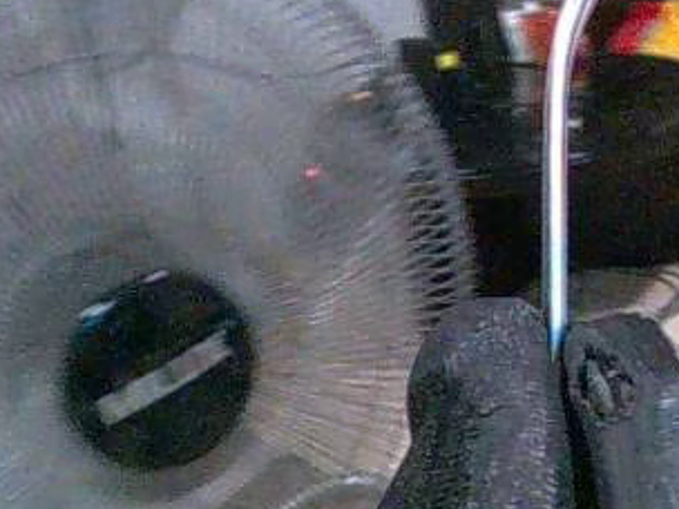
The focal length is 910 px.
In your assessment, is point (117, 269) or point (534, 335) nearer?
point (534, 335)

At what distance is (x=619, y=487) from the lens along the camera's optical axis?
0.06 metres

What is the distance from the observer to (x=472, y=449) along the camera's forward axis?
0.07 meters

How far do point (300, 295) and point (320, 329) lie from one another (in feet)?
0.07

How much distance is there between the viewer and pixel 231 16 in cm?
41.5

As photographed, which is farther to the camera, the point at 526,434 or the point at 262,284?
the point at 262,284

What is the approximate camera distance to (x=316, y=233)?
17.35 inches

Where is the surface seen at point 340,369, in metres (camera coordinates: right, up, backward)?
(0.001, -0.056, -0.448)

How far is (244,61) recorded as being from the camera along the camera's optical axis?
1.370 ft

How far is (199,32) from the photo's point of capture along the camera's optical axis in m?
0.41

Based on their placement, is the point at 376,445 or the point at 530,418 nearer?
the point at 530,418

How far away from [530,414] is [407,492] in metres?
0.01

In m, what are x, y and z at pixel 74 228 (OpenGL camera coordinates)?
(-0.100, 0.010, -0.371)

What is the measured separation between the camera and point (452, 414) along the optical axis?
2.81 inches

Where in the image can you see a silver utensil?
(559, 137)

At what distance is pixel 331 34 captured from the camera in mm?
439

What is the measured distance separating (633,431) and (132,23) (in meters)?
0.36

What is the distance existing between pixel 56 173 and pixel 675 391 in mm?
330
